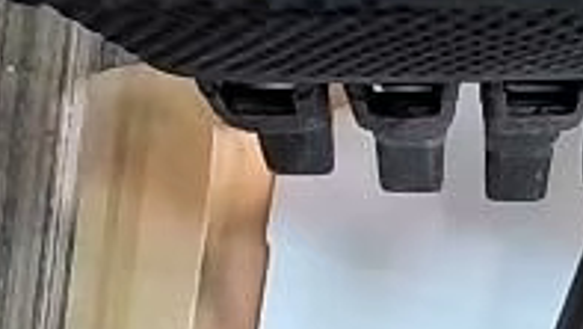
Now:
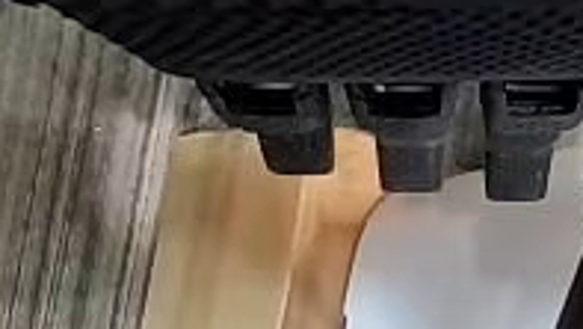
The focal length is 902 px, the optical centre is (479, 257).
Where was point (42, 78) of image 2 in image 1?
out of view
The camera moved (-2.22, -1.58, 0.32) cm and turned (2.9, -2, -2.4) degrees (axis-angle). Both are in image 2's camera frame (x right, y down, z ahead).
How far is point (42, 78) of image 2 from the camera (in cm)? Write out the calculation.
Match in image 1: out of view, so can't triangulate
Depth by eye ≈ 53.2 cm
